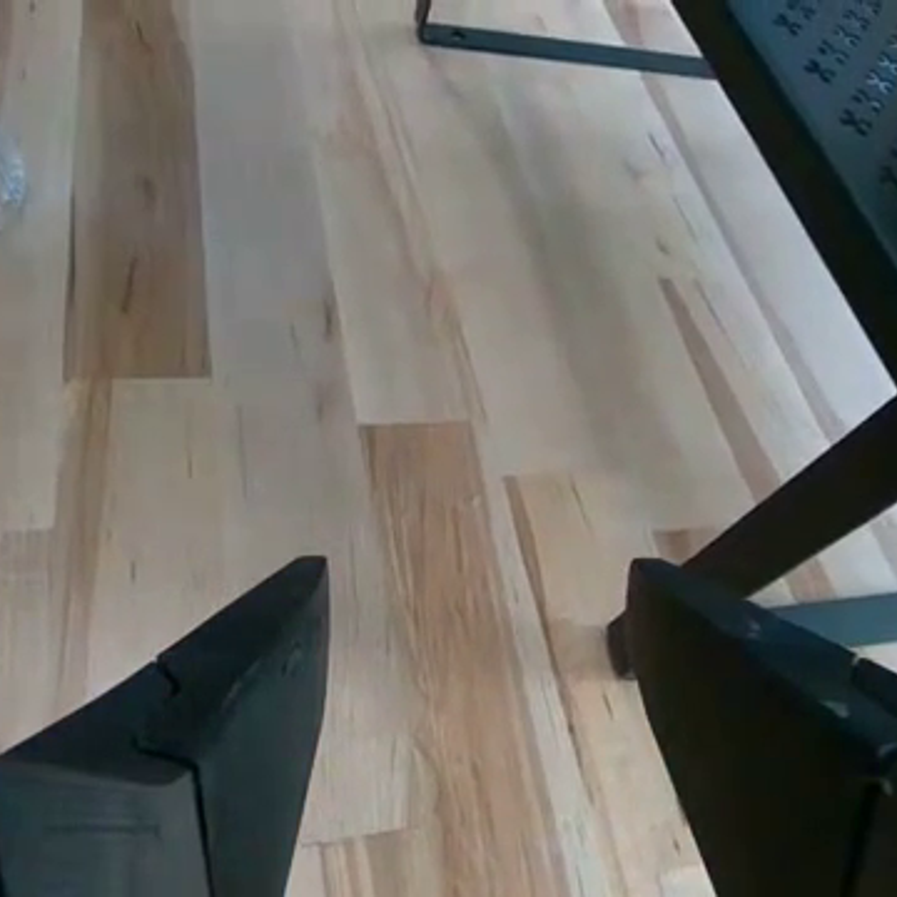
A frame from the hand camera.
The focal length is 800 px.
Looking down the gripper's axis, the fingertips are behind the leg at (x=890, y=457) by 3cm.
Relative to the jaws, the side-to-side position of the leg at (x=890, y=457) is 7cm to the right.
